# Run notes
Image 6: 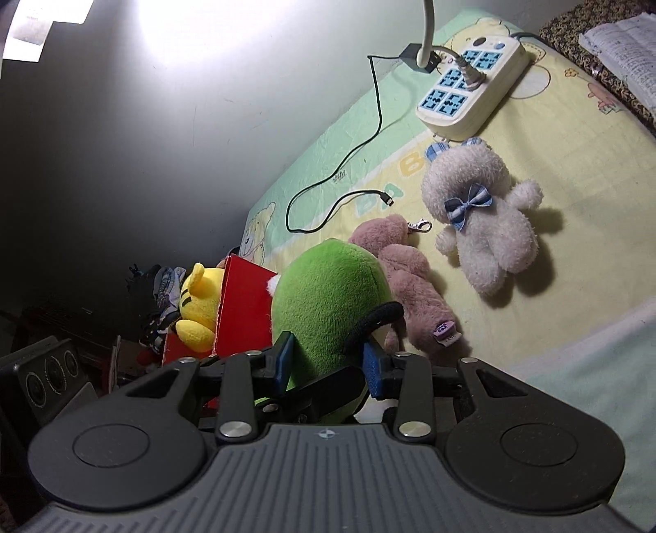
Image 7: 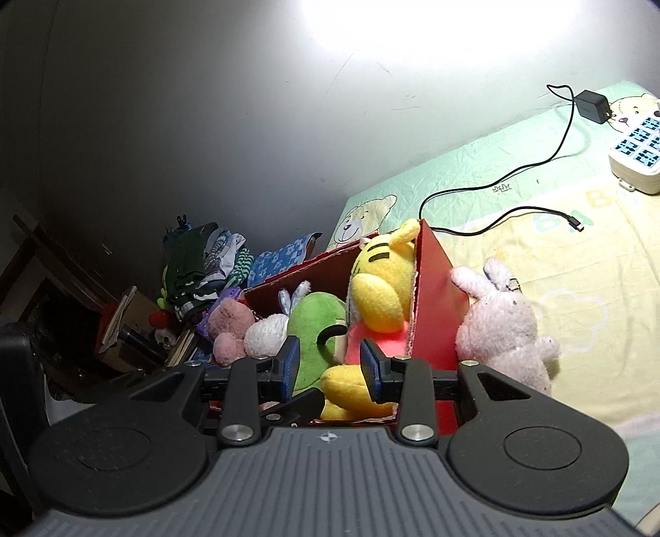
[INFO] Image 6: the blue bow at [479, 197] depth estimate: 20.8 cm
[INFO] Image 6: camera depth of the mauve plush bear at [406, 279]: 25.4 cm
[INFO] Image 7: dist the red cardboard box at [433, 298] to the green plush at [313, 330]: 11.9 cm
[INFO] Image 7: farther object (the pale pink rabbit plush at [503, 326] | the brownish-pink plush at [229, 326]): the brownish-pink plush
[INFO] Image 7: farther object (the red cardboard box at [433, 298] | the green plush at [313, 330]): the green plush
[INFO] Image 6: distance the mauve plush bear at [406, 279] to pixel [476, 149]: 12.5 cm
